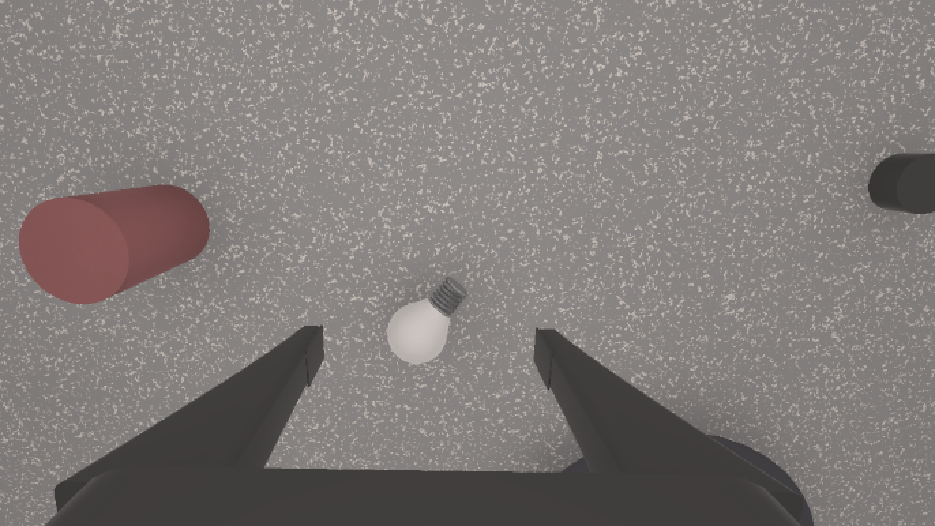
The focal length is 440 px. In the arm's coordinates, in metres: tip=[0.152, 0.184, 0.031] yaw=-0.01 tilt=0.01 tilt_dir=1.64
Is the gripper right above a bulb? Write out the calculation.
Bulb: pixel (424, 323)
Where the gripper would land: (429, 312)
Gap right in the image ≈ -0.002 m
Gap up in the image ≈ -0.003 m
Image right, in the arm's axes = (cos(yaw), sin(yaw)) = (cos(-0.01), sin(-0.01)) = (1.000, -0.010)
Image up, in the arm's axes = (-sin(yaw), cos(yaw)) = (0.010, 1.000)
Move = gap right × image right + gap up × image up = -0.002 × (1.000, -0.010) + (-0.003) × (0.010, 1.000) = (-0.002, -0.003) m
Goal = tip + move = (0.152, 0.184) + (-0.002, -0.003) = (0.150, 0.181) m
Distance to move = √((-0.002)² + (-0.003)²) = 0.004 m
Lined up (within 0.02 m)? 0.004 < 0.02, so yes
